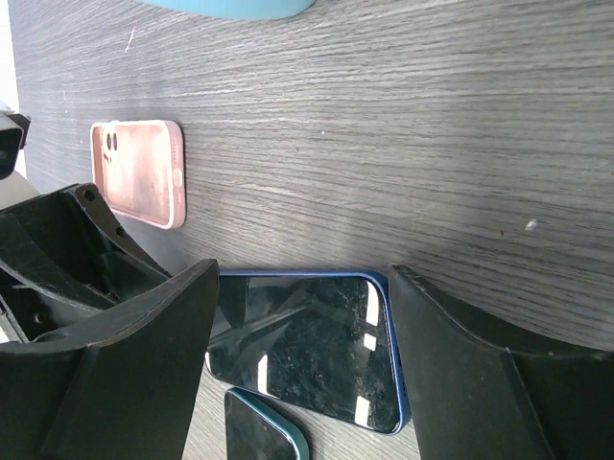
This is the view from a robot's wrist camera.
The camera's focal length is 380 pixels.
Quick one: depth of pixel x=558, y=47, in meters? The camera is 0.106 m from pixel x=558, y=47.
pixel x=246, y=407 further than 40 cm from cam Nope.
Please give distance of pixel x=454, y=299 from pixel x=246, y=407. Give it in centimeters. Estimated: 16.4 cm.
